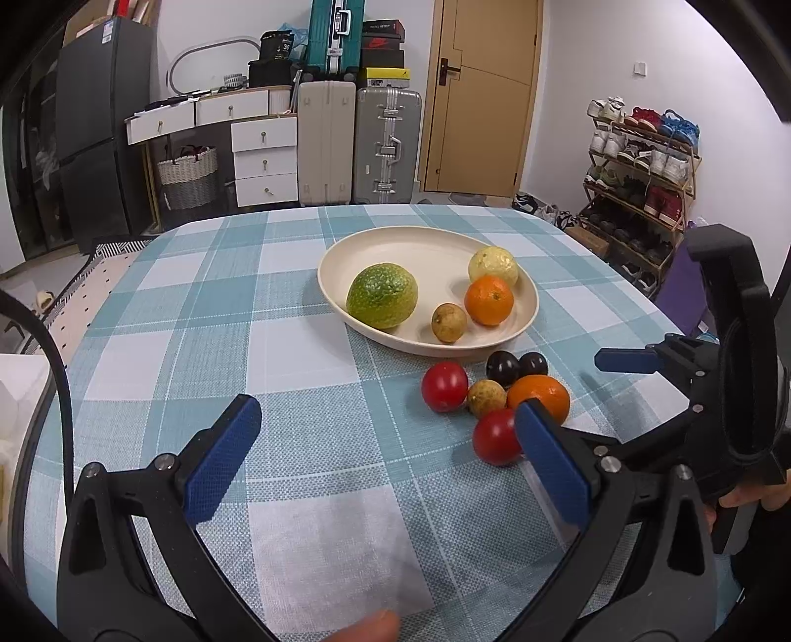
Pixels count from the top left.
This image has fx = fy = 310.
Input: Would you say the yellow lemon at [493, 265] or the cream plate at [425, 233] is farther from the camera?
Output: cream plate
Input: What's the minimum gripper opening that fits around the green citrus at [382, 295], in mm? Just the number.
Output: 50
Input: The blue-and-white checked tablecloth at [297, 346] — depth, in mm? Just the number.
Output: 229
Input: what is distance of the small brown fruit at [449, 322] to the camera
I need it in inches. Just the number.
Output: 8.8
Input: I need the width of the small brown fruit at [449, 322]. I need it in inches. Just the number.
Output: 1.2
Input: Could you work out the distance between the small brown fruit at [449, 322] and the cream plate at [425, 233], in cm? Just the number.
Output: 17.5
